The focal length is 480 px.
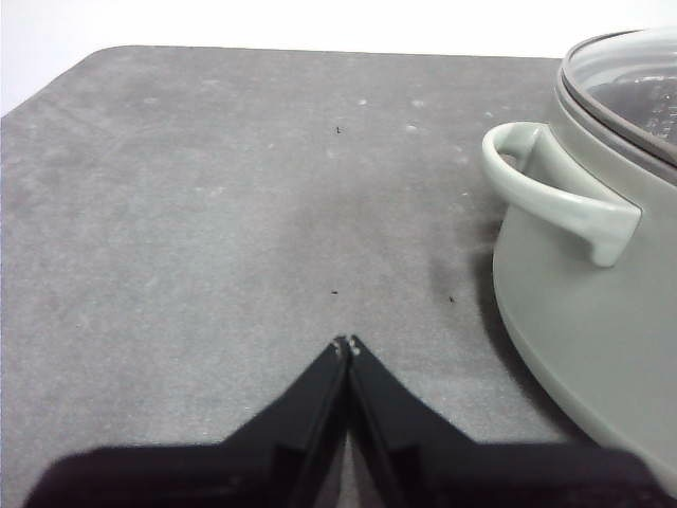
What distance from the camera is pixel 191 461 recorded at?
55 millimetres

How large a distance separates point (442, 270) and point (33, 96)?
19.82 inches

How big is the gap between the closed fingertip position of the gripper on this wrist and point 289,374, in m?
0.128

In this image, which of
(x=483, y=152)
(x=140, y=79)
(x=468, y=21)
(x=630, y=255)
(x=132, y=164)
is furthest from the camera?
(x=468, y=21)

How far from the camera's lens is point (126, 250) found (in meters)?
0.329

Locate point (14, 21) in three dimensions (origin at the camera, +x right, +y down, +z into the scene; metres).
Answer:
(-0.477, -0.335, 0.685)

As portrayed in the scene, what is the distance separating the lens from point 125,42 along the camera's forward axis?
27.92 inches

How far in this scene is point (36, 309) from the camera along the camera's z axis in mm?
283

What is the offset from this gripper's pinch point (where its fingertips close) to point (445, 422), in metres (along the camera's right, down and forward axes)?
(0.018, 0.003, -0.047)

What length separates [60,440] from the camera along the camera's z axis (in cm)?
21.9

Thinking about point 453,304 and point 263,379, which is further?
point 453,304

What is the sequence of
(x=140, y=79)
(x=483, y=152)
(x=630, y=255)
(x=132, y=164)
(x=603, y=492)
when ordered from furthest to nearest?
(x=140, y=79) → (x=132, y=164) → (x=483, y=152) → (x=630, y=255) → (x=603, y=492)

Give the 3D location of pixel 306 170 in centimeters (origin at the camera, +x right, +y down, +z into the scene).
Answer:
(-3.6, -7.4, 42.6)

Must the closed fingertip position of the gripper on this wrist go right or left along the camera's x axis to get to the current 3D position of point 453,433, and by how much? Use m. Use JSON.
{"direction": "right", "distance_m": 0.018}

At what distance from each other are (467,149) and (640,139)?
31.6cm

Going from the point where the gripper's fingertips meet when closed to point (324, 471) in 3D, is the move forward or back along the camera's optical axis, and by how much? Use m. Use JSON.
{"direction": "back", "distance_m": 0.041}

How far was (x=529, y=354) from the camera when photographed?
0.764ft

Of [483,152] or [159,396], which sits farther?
[159,396]

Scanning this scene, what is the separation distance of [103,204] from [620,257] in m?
0.350

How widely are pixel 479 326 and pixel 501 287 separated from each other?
39 mm

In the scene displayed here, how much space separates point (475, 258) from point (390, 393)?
0.252 m

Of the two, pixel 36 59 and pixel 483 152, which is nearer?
pixel 483 152

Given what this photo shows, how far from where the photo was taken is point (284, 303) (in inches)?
11.55

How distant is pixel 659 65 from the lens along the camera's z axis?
0.272 meters

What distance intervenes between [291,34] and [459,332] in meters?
0.582

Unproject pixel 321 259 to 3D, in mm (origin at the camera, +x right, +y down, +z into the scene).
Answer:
(-17, 4, 327)

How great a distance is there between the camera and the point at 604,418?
0.194 meters
